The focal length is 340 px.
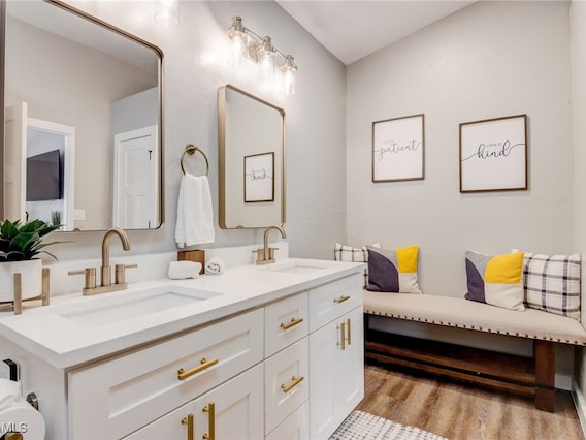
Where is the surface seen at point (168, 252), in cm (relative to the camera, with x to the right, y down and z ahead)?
(-55, 14, 152)

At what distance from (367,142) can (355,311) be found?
5.74 ft

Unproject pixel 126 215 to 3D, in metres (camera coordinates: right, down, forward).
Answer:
(-0.66, -0.02, 1.34)

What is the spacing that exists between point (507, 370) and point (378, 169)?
1734mm

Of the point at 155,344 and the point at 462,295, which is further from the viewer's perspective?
the point at 462,295

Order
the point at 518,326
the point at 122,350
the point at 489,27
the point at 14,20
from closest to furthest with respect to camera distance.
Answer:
the point at 122,350 < the point at 14,20 < the point at 518,326 < the point at 489,27

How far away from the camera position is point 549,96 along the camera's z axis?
242 centimetres

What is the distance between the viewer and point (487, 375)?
224cm

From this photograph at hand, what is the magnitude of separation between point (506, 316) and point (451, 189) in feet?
3.37

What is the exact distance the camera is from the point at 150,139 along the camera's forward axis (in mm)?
1421

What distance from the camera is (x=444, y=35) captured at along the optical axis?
279 cm

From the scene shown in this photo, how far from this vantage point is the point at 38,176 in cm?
108

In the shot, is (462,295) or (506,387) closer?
(506,387)

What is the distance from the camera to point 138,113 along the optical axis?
138 cm

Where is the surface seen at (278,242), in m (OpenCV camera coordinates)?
(-0.10, 0.14, 2.25)

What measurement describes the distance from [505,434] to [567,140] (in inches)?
74.5

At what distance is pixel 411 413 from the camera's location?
6.54 feet

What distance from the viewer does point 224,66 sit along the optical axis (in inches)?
72.6

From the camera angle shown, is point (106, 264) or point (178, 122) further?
point (178, 122)

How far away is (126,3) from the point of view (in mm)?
1365

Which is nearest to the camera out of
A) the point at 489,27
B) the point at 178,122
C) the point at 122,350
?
the point at 122,350

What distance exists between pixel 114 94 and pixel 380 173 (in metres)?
2.26

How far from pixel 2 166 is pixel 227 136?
1.01 m
